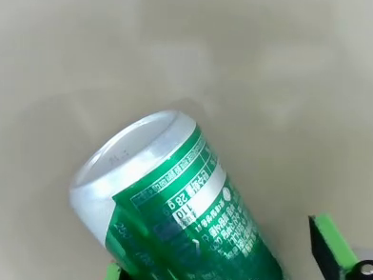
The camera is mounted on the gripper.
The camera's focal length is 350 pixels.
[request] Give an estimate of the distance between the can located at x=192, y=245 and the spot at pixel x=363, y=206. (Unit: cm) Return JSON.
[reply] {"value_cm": 10.1}
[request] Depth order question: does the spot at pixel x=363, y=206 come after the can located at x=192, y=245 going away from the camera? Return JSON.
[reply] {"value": true}
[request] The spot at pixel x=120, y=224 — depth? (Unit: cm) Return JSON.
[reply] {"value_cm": 9.3}
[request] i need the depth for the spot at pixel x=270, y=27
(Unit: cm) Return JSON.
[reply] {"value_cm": 12.0}
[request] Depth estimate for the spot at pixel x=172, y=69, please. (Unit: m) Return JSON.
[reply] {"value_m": 0.121}
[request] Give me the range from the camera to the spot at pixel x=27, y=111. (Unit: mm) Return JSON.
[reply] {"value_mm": 120}
